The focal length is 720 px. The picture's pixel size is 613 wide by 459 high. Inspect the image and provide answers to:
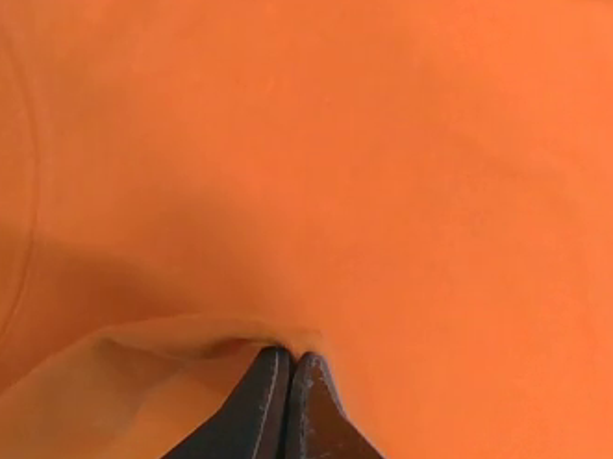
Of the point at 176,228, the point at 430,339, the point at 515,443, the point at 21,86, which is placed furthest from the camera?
the point at 515,443

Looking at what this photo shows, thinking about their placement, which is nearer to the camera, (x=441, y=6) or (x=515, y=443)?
(x=441, y=6)

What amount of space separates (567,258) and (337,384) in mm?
122

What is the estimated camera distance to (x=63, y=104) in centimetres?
23.7

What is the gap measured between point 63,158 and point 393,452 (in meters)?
0.175

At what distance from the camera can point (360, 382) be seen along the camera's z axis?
0.289 metres

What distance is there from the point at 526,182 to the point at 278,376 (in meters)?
0.215

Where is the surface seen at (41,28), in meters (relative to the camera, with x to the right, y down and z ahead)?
(-0.084, -0.064, 0.232)

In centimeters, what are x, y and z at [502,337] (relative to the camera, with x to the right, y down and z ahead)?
(8.6, 4.8, 31.3)

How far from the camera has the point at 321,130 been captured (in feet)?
0.887

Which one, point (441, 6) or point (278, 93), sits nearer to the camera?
point (278, 93)

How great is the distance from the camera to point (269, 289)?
270 millimetres

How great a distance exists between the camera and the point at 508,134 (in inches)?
11.89

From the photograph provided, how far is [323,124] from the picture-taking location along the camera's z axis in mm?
270

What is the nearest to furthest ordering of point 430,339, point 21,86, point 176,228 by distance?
point 21,86
point 176,228
point 430,339

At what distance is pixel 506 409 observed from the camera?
0.318 meters

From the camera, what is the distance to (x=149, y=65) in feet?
0.805

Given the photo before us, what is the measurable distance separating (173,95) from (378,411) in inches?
5.86

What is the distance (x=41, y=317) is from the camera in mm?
239

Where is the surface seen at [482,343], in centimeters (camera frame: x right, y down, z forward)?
(7.6, 4.9, 30.9)

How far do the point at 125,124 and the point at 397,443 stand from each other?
0.551 ft

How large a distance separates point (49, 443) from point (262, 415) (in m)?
0.140

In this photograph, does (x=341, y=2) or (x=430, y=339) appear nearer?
(x=341, y=2)
